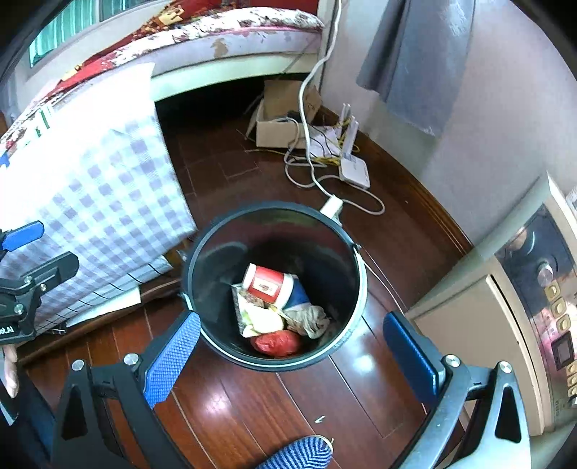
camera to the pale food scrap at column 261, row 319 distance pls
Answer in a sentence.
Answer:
By my estimate, the pale food scrap at column 261, row 319 is 37.6cm from the camera.
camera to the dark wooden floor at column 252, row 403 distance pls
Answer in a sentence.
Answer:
By my estimate, the dark wooden floor at column 252, row 403 is 37.7cm from the camera.
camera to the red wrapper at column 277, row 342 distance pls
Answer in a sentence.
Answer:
By my estimate, the red wrapper at column 277, row 342 is 36.1cm from the camera.
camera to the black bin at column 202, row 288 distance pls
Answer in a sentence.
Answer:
By my estimate, the black bin at column 202, row 288 is 30.6cm from the camera.
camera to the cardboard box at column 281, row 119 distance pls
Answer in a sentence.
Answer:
By my estimate, the cardboard box at column 281, row 119 is 74.5cm from the camera.
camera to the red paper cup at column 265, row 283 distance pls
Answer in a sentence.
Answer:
By my estimate, the red paper cup at column 265, row 283 is 38.1cm from the camera.
